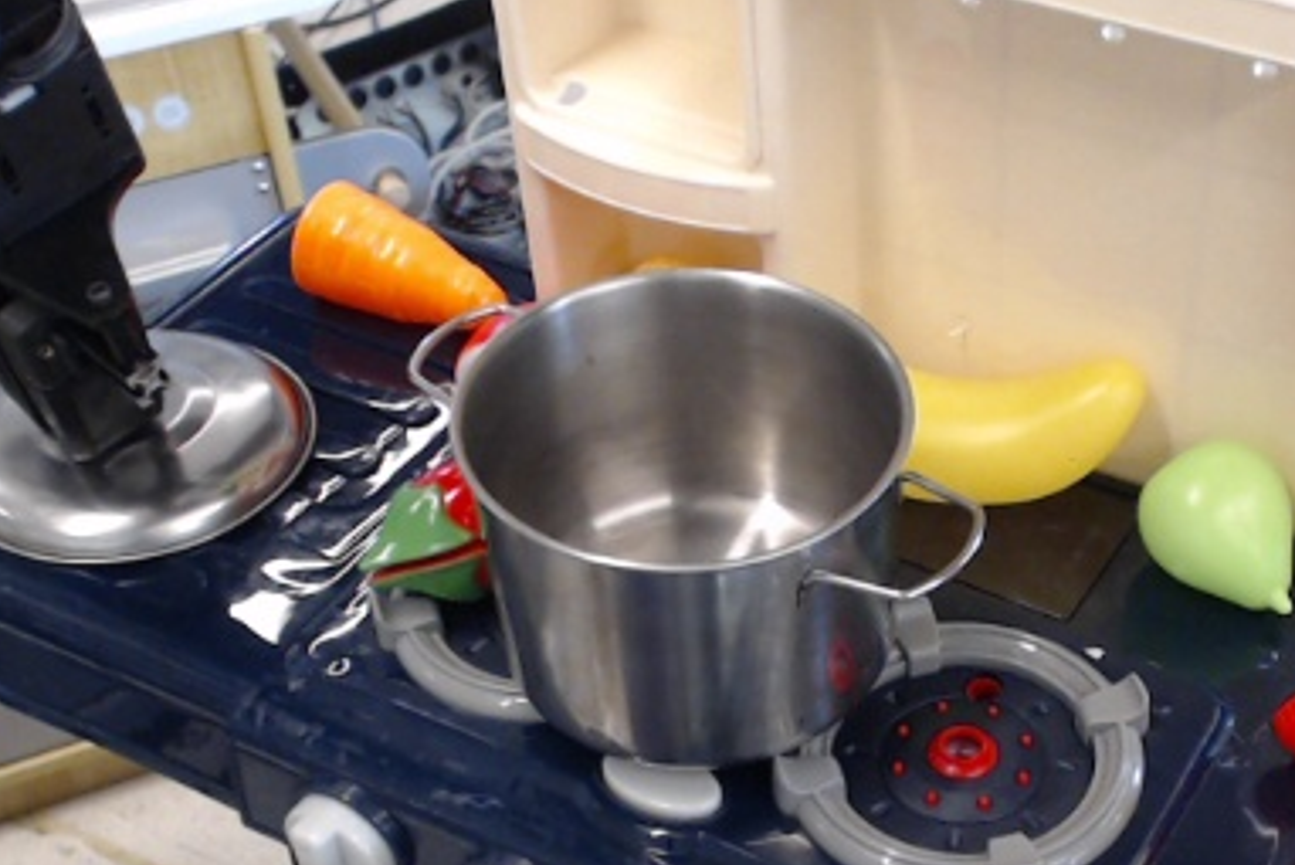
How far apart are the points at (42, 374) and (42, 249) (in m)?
0.03
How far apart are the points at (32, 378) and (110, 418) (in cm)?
2.7
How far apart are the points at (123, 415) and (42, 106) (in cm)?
8.3
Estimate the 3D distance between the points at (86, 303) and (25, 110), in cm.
4.4
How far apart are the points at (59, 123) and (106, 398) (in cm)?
7.1
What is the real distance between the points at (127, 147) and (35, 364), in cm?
5.4
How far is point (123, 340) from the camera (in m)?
0.46
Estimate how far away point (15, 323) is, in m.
0.47
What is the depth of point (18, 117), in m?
0.45
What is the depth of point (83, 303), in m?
0.45
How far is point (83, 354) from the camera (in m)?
0.48
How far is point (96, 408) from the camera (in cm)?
50.5
